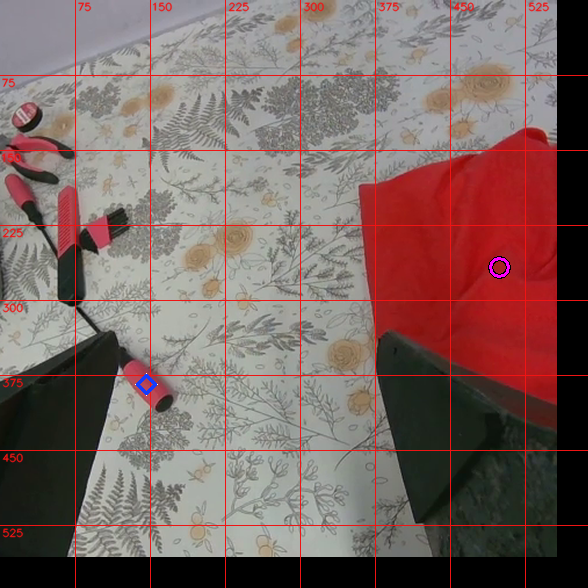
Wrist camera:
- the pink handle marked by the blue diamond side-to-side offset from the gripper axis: 8.9 centimeters to the left
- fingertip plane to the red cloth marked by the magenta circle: 14.1 centimeters
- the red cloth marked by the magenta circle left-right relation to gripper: Right
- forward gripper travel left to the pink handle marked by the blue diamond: 10.7 centimeters
